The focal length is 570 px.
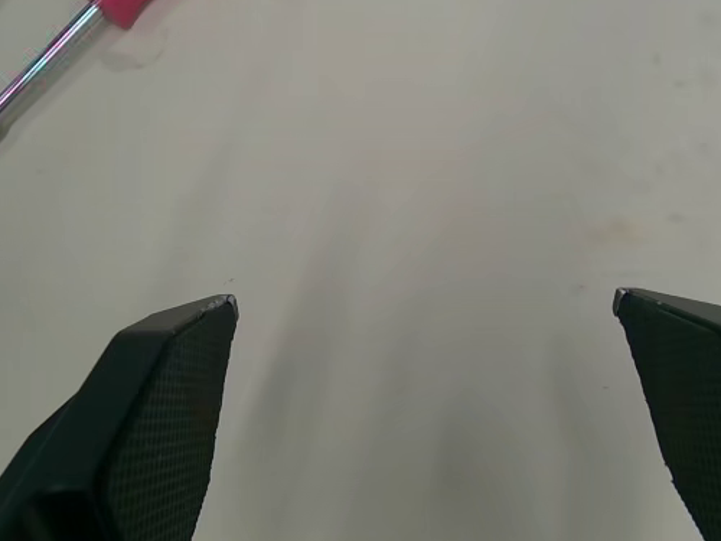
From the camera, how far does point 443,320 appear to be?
15.4cm

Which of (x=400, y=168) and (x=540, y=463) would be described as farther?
(x=400, y=168)

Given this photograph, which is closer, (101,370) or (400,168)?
(101,370)

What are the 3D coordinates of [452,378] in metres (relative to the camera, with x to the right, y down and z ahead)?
(0.024, 0.028, 0.148)

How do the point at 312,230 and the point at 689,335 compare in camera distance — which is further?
the point at 312,230

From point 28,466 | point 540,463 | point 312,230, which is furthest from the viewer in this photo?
point 312,230

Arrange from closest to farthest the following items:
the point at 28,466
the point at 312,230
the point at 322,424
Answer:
the point at 28,466
the point at 322,424
the point at 312,230

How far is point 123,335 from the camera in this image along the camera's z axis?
0.244 feet

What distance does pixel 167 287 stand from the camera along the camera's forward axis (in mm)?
171

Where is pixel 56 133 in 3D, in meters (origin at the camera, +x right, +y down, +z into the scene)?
(-0.106, -0.048, 0.198)

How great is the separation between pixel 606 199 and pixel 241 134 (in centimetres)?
11.6

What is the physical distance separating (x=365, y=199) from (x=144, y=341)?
4.21 inches

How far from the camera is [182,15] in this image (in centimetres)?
20.9

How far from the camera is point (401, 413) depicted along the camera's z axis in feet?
0.483

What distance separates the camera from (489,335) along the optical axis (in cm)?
15.0

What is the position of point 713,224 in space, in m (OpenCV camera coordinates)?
(0.098, -0.013, 0.155)

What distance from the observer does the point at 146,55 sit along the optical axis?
0.205 metres

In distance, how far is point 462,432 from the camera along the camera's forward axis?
141mm

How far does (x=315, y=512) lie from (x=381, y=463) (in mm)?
20

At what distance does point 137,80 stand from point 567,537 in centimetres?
19.3

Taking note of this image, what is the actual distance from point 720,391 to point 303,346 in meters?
0.107

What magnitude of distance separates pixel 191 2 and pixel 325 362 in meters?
0.148

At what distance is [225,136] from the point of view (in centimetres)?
18.8
